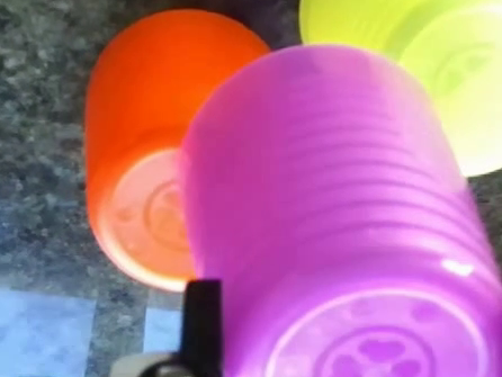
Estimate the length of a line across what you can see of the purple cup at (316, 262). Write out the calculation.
Actual size: about 5.2 cm
Opposite edges: (223, 287), (480, 221)
Size in pixels = sqrt((480 - 223)^2 + (287 - 221)^2) = 265 px
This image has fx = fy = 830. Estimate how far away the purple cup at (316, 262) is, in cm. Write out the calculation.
Depth = focal length * actual size / size in pixels = 830 * 5.2 / 265 = 16.3 cm
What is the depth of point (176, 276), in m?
0.247
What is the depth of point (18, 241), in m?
0.337
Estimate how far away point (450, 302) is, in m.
0.147
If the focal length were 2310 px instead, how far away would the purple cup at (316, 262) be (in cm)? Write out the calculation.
Depth = focal length * actual size / size in pixels = 2310 * 5.2 / 265 = 45.3 cm
